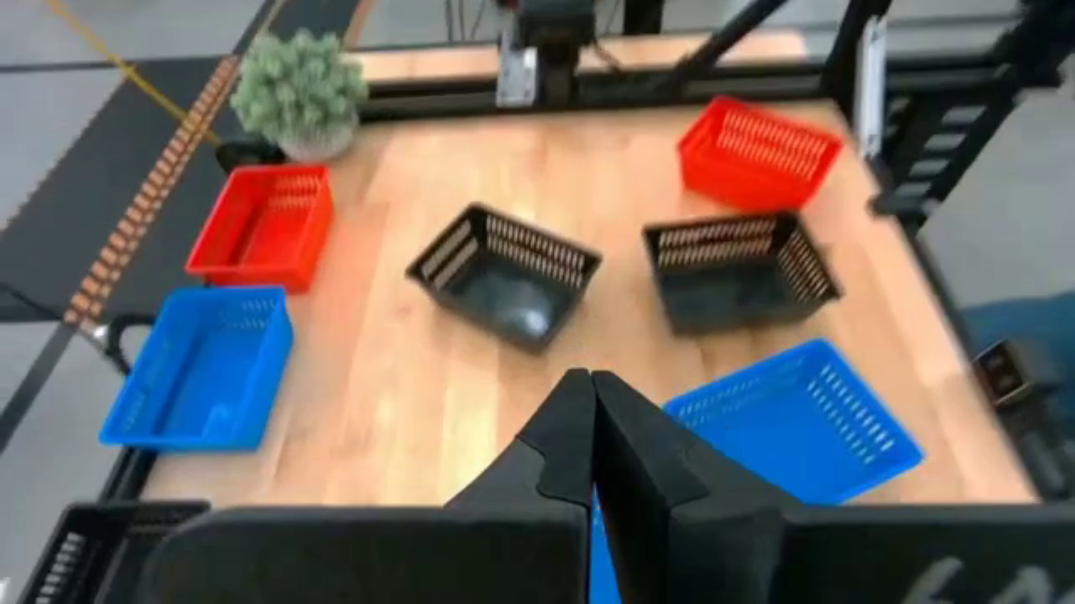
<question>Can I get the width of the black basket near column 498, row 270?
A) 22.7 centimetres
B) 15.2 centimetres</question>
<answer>B) 15.2 centimetres</answer>
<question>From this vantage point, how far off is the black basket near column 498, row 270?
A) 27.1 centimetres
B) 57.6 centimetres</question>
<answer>B) 57.6 centimetres</answer>
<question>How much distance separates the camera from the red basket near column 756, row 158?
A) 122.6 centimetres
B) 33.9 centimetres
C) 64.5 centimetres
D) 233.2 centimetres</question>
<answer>C) 64.5 centimetres</answer>
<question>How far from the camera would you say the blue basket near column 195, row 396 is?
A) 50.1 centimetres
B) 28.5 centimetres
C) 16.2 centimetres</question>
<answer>A) 50.1 centimetres</answer>
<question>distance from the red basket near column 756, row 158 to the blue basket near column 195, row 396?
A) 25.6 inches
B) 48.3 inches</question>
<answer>A) 25.6 inches</answer>
